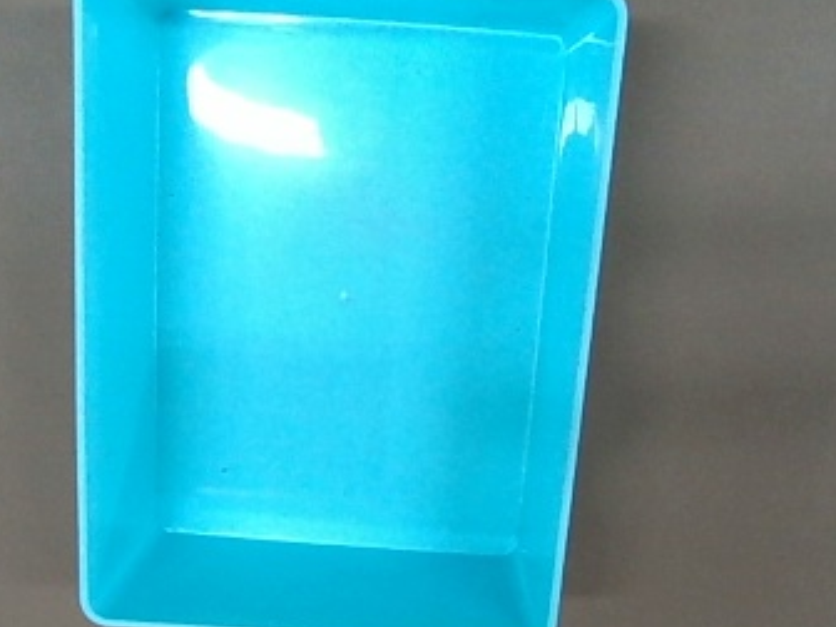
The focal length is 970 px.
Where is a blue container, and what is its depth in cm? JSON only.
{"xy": [344, 165], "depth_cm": 53.2}
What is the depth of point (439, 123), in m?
0.527
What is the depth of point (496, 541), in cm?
58.5
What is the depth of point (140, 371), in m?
0.534
